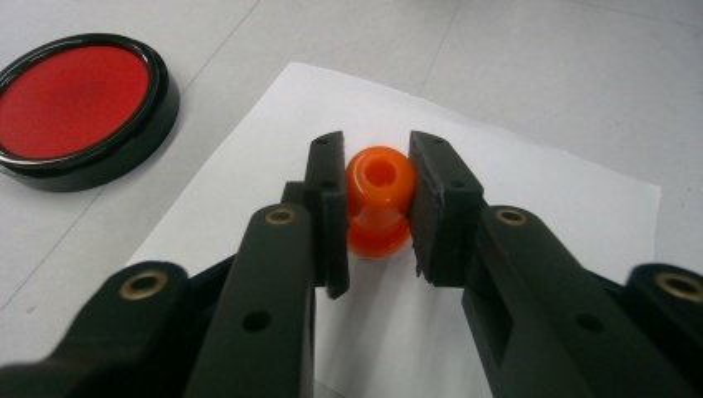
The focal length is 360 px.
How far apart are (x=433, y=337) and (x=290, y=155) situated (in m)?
0.078

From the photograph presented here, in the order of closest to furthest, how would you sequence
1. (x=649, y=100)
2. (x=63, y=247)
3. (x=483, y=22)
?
(x=63, y=247) < (x=649, y=100) < (x=483, y=22)

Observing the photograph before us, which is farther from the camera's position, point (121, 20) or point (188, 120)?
point (121, 20)

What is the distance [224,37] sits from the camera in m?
0.164

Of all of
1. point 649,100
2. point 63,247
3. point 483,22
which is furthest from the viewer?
point 483,22

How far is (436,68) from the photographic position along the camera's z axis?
15.1 centimetres

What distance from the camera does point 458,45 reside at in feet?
0.515

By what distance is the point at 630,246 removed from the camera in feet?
0.372

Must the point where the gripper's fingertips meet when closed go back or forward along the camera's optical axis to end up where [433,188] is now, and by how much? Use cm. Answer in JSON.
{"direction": "back", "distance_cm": 2.5}

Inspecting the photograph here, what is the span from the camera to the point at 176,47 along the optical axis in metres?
0.162

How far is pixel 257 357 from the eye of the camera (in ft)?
0.141

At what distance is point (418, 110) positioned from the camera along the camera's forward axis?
0.462ft

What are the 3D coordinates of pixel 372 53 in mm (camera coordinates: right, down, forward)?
(9, -63, 156)

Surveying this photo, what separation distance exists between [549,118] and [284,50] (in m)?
0.113

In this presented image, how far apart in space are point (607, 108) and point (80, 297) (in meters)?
0.197

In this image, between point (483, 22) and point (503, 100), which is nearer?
point (503, 100)

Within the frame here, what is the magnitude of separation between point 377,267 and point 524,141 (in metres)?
0.074

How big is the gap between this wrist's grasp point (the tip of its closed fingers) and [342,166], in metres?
0.024

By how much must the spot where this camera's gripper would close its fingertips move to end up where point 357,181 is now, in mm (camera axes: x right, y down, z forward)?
(-3, 0, -12)

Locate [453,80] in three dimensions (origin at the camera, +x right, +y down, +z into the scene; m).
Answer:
(0.042, -0.049, 0.148)

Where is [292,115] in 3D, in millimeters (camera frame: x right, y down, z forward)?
(-23, -33, 142)

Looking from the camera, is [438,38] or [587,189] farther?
[438,38]

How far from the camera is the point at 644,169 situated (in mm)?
126

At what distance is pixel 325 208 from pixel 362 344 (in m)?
0.049

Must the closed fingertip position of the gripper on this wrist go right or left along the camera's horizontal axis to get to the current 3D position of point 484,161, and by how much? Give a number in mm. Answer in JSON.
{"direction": "right", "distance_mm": 43}

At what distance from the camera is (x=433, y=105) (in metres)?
0.142
